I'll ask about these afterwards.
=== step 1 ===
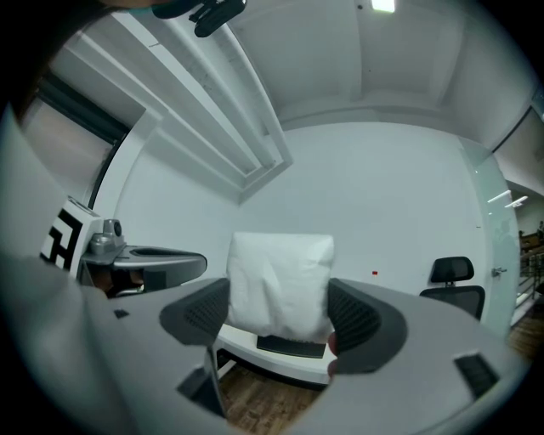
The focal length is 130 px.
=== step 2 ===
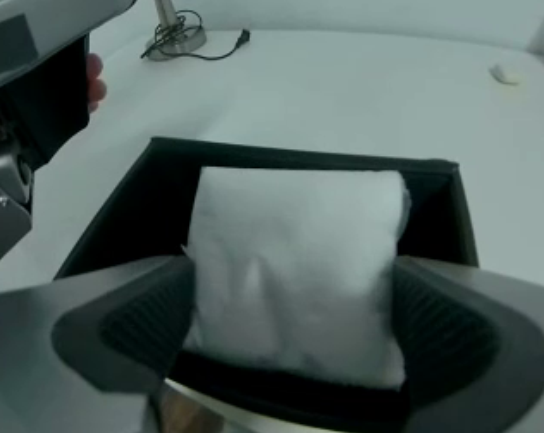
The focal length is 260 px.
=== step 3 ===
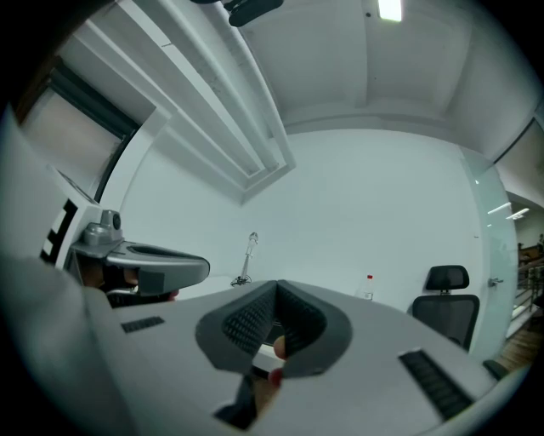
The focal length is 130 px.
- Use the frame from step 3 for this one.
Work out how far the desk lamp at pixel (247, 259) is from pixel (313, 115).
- 216.1 cm
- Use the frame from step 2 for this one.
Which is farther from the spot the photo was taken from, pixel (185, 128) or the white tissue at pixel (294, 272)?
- pixel (185, 128)
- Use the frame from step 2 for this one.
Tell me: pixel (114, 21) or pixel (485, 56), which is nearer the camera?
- pixel (485, 56)
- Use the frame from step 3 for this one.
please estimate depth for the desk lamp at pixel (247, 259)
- 92.2 cm
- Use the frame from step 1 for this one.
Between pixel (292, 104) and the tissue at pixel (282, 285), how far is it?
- 258.7 cm
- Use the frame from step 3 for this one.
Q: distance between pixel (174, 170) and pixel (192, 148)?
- 23.9 cm
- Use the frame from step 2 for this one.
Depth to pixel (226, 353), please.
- 9.8 cm
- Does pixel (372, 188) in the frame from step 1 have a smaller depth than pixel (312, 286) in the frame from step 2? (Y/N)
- N
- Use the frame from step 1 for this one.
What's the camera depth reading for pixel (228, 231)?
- 114.1 cm
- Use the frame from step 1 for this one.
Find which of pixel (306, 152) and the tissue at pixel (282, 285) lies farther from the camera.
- pixel (306, 152)
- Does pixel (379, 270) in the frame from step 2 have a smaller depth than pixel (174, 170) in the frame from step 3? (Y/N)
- Y
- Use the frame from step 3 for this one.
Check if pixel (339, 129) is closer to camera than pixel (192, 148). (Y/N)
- N
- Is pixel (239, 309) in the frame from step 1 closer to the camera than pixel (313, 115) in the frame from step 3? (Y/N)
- Y
